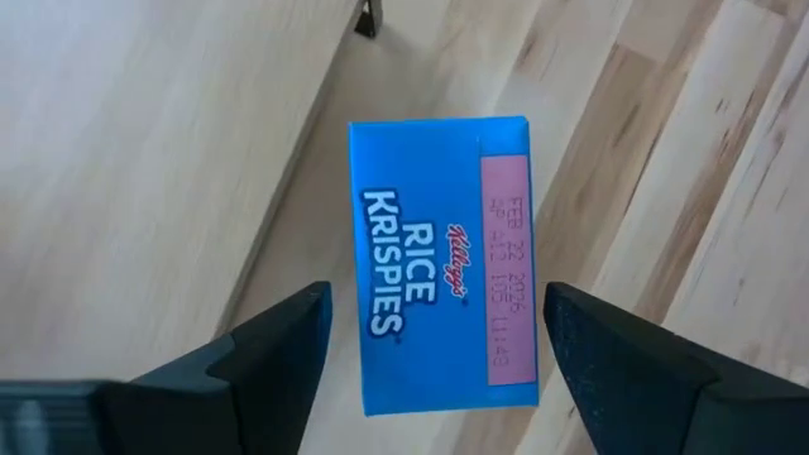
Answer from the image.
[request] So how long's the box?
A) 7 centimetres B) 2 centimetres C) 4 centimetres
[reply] A)
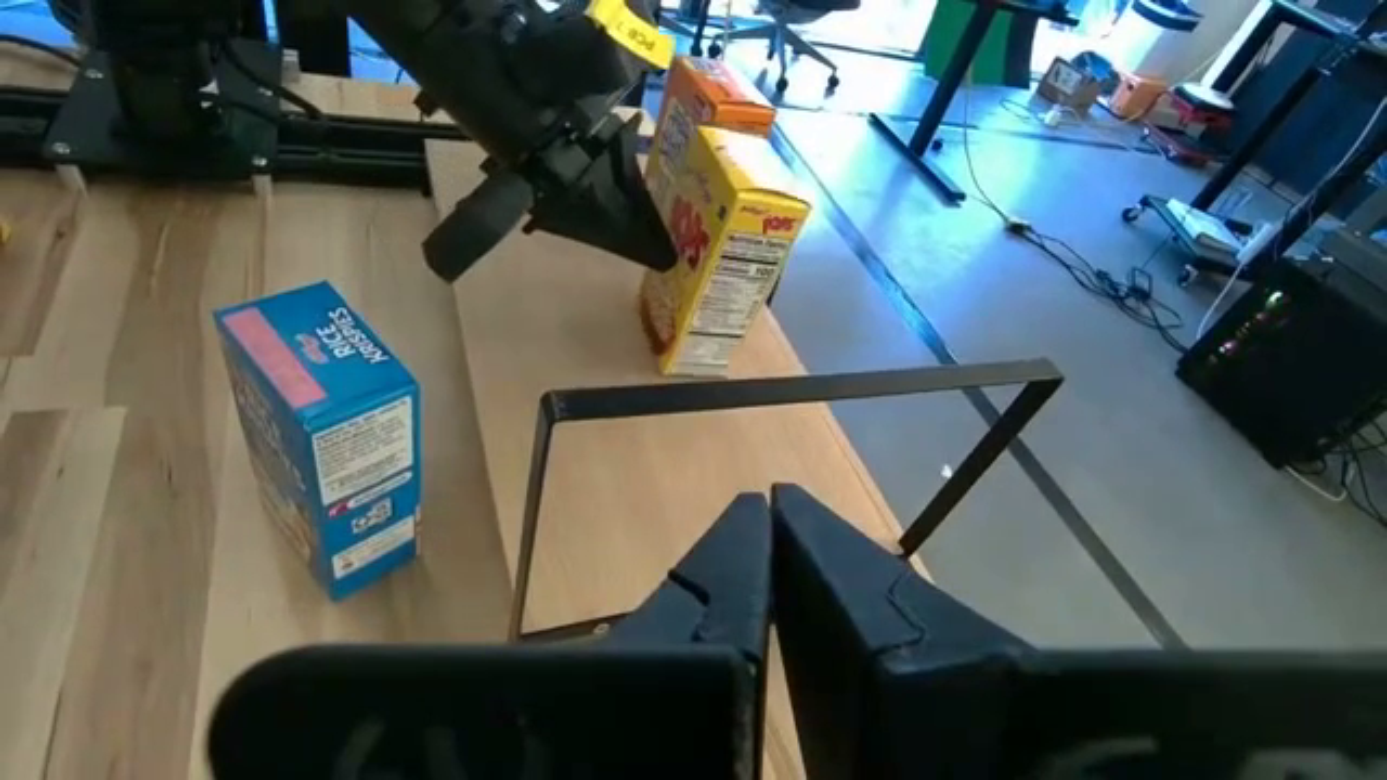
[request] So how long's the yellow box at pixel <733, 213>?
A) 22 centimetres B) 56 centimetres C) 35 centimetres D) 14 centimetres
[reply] D)
